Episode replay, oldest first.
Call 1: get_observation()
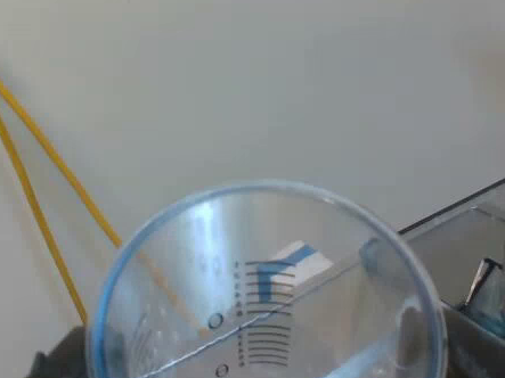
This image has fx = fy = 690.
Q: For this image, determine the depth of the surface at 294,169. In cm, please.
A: 111.1 centimeters
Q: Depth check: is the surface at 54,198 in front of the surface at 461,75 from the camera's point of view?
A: yep
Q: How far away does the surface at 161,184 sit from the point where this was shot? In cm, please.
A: 101.8 centimeters
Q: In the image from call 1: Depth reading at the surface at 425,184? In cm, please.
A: 123.7 centimeters
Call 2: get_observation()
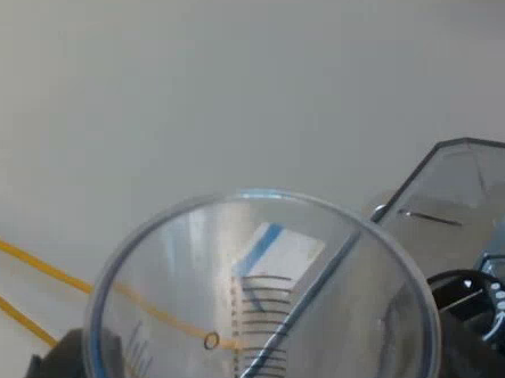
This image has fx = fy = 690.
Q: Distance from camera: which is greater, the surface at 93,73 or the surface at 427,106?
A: the surface at 427,106
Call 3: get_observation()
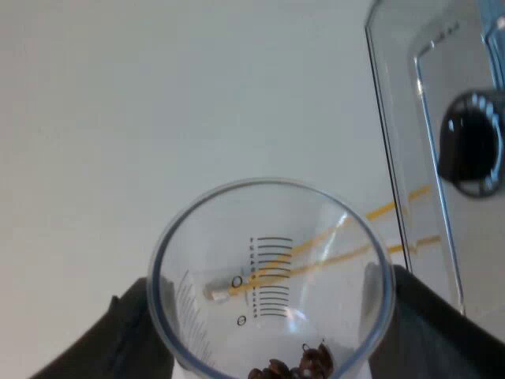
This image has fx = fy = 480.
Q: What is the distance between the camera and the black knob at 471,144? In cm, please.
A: 15.4 centimeters
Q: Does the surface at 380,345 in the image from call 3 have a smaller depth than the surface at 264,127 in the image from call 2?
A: yep
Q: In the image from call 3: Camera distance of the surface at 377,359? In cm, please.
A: 11.0 centimeters
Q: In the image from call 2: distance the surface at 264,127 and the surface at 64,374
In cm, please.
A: 93.8 centimeters
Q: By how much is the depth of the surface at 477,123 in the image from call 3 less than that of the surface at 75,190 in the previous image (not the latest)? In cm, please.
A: 75.4 centimeters
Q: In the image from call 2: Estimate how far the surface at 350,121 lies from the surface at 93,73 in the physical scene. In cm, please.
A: 39.8 centimeters
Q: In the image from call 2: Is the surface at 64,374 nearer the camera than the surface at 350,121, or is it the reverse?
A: the surface at 64,374
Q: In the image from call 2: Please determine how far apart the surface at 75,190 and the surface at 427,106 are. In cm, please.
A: 52.6 centimeters
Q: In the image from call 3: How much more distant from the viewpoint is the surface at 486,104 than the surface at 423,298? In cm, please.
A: 5.3 centimeters
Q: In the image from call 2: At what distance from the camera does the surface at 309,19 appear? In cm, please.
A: 103.0 centimeters
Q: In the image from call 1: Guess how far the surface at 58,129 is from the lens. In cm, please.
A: 92.7 centimeters
